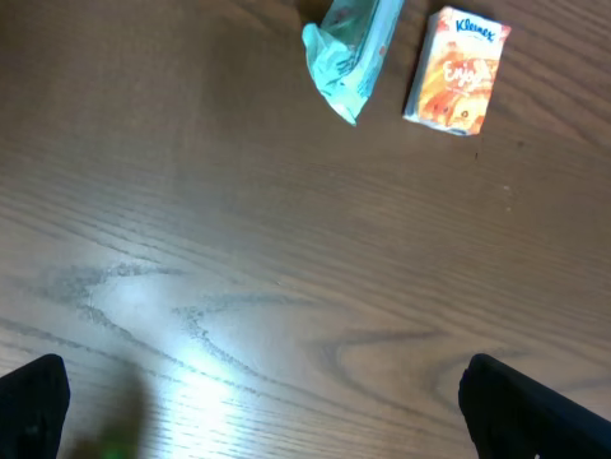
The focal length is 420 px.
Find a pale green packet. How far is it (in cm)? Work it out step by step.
Position in the image: (349, 42)
Edges: (304, 36), (381, 64)
Size in the image = sqrt((381 - 304)^2 + (64 - 36)^2) = 82 px
Real size: about 5.5 cm
Depth = focal length * real size / size in the image = 420 * 5.5 / 82 = 28.2 cm
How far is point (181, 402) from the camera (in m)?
0.328
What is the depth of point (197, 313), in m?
0.317
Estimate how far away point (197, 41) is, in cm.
28.3
